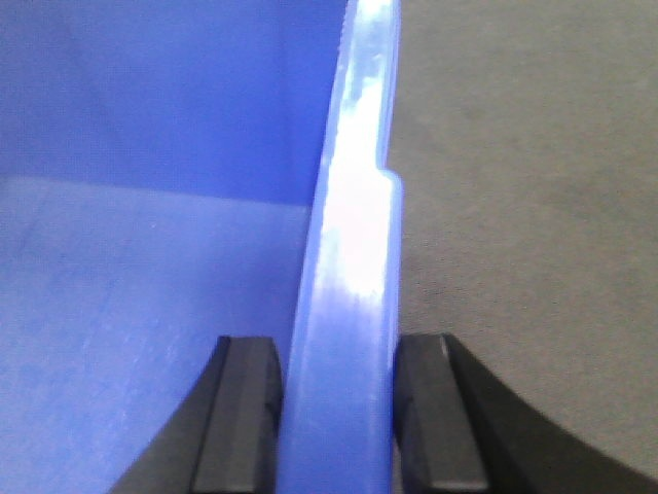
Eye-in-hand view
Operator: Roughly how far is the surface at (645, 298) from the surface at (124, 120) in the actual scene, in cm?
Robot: 34.5 cm.
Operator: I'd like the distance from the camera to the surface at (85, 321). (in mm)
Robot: 298 mm.
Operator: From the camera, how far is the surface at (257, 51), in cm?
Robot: 24.2 cm.
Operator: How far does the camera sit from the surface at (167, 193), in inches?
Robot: 13.5 in.
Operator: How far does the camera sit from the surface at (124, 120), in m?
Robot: 0.292 m.
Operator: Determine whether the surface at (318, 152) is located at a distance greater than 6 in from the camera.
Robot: Yes.
